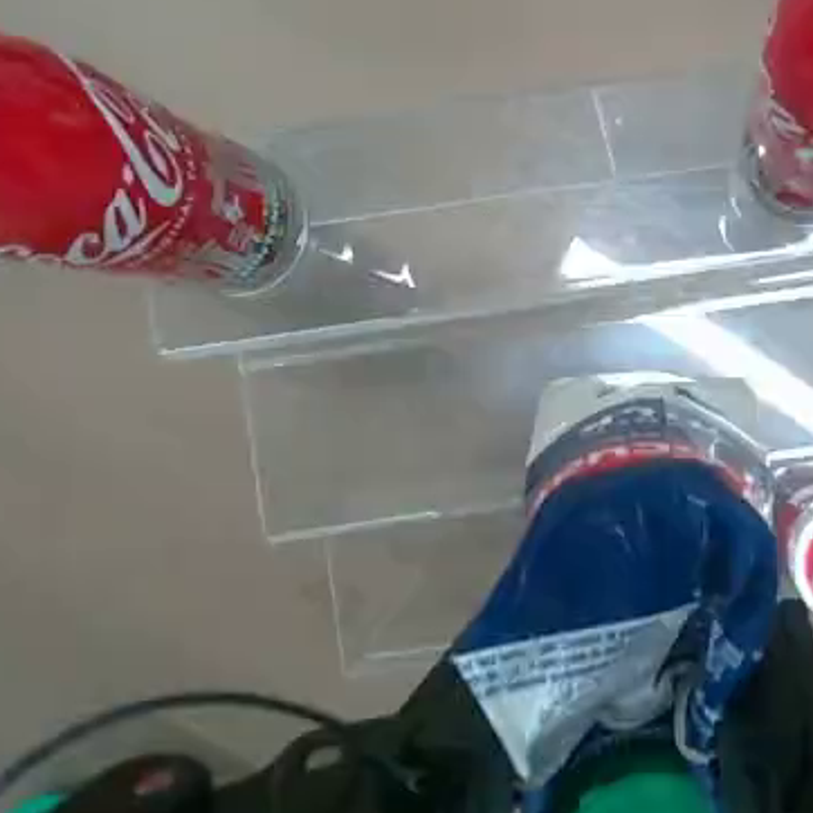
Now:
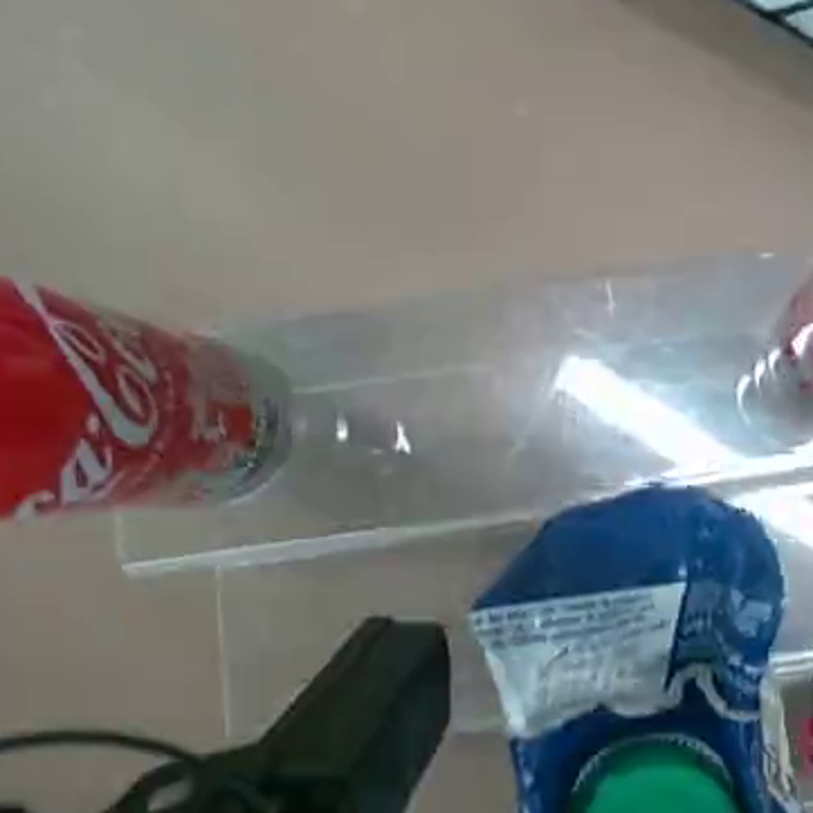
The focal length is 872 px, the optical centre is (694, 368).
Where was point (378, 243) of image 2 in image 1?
[376, 83]
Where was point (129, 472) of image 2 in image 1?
[159, 232]
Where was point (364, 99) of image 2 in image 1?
out of view
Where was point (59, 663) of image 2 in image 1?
[108, 474]
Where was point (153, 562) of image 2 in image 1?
[186, 349]
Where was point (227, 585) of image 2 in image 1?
[253, 386]
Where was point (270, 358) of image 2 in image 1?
[278, 162]
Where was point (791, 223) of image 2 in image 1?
hidden
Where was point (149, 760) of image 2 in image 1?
[194, 558]
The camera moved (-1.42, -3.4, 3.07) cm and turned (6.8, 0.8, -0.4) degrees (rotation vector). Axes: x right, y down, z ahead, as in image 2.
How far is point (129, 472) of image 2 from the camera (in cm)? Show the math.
In image 1: (159, 232)
Lens distortion: small
With the camera's turn undone = (159, 232) rotated by (-6.8, -0.8, 0.4) degrees = (149, 332)
Disparity in y = 332 - 472 = -140 px
Pixels from centre = 332 - 368 = -36 px
Depth = (focal length * move down - pixels from centre * move ahead) / disparity = (872 * (-3.4) - (-36) * 3.07) / (-140) = (-2964.8 - (-110.52)) / (-140) = -2854.28 / (-140) = 20.4 cm
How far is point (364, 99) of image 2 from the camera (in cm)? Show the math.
In image 1: out of view, so can't triangulate
Depth by eye ~ 45.2 cm
